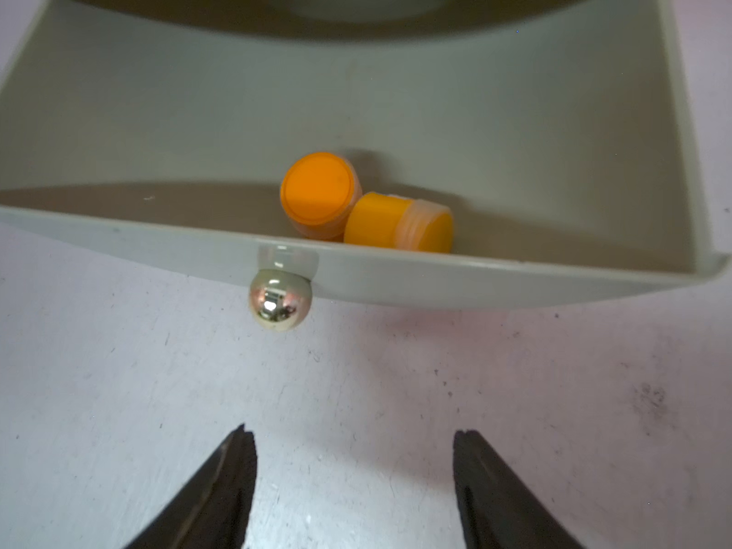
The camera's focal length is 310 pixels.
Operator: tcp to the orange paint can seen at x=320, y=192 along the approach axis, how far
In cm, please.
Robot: 5.9 cm more.
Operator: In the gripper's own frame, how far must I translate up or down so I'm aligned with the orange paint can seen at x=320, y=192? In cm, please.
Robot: Move 6.0 cm up.
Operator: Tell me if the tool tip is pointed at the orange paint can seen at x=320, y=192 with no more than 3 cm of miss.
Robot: no
